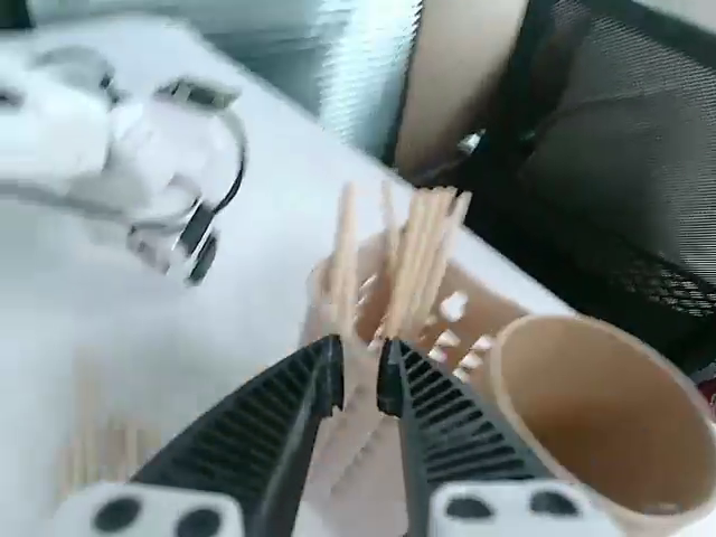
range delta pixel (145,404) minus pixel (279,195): -0.14 metres
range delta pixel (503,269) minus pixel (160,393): 0.17 metres
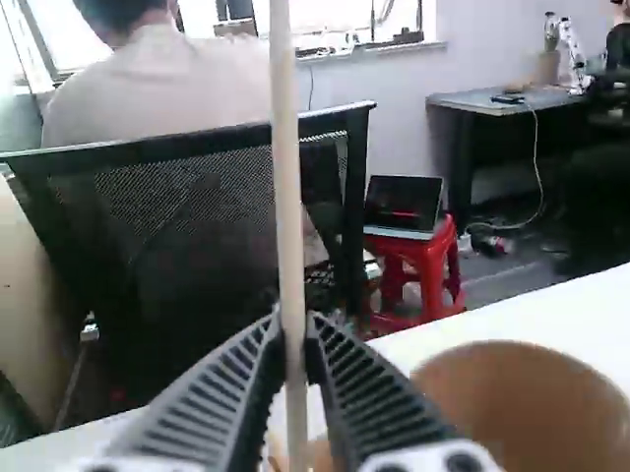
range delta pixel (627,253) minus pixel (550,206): -0.50 metres
